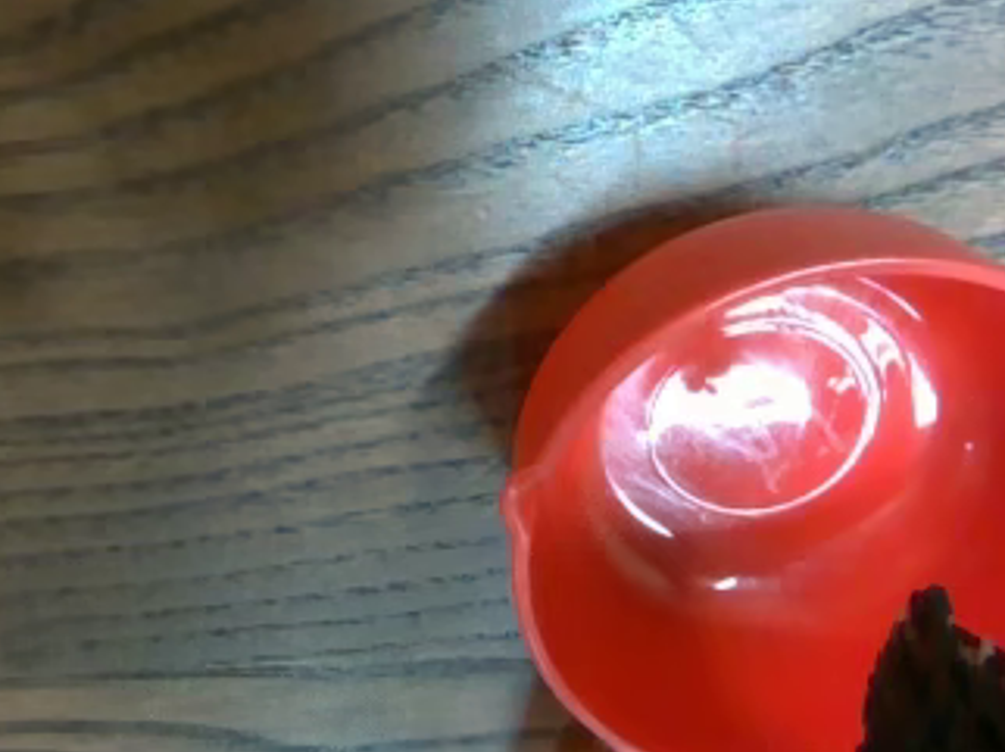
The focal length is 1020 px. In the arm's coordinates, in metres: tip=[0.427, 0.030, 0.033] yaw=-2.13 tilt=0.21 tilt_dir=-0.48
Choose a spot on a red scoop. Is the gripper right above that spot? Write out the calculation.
Red scoop: at (838, 425)
Where the gripper would land: (407, 486)
Error right in the picture ≈ 0.053 m
Error up in the picture ≈ 0.011 m
Picture right, in the arm's axes = (cos(yaw), sin(yaw)) = (cos(-2.13), sin(-2.13)) = (-0.531, -0.848)
Picture up, in the arm's axes = (-sin(yaw), cos(yaw)) = (0.848, -0.531)
Move = error right * picture right + error up * picture up = 0.053 * (-0.531, -0.848) + 0.011 * (0.848, -0.531) = (-0.019, -0.051) m
New position = tip + move = (0.427, 0.030) + (-0.019, -0.051) = (0.408, -0.021) m
Distance to move = sqrt((-0.019)^2 + (-0.051)^2) = 0.054 m
Lined up (within 0.02 m)? 0.054 >= 0.02, so no
